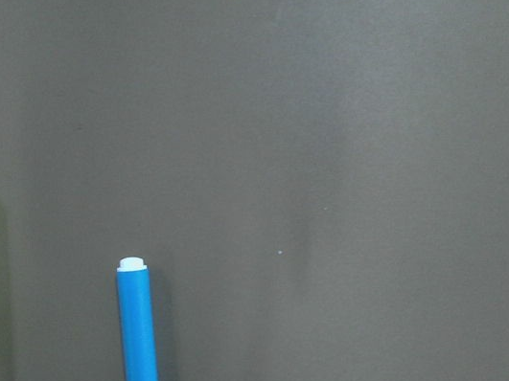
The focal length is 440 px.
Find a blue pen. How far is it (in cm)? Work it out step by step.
Pixel: (133, 275)
Endpoints: (124, 354), (154, 351)
Apparent size = √((154 - 124)² + (354 - 351)²) = 30 px
True size ≈ 1.6 cm
Depth = focal length × true size / apparent size = 440 × 1.6 / 30 = 23.5 cm
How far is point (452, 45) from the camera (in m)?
0.236
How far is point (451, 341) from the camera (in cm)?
23.3
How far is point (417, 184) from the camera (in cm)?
23.5
